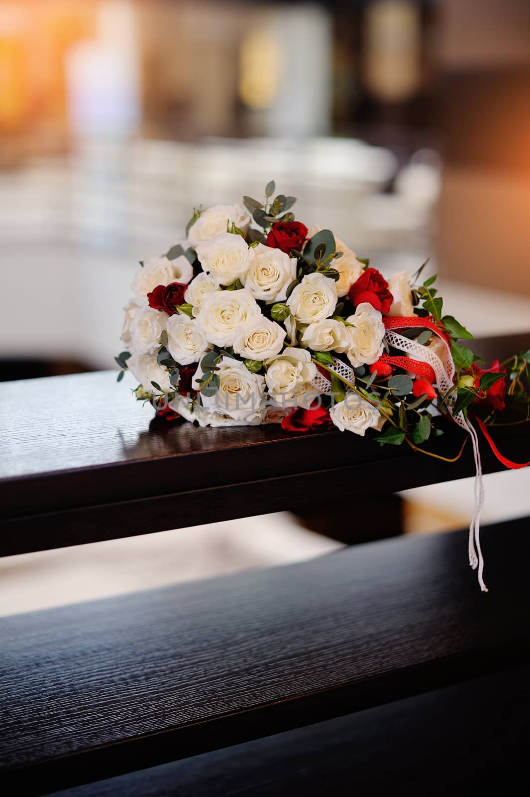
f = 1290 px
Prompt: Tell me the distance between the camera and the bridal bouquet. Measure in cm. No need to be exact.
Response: 111 cm

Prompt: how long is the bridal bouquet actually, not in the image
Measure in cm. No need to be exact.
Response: 37 cm

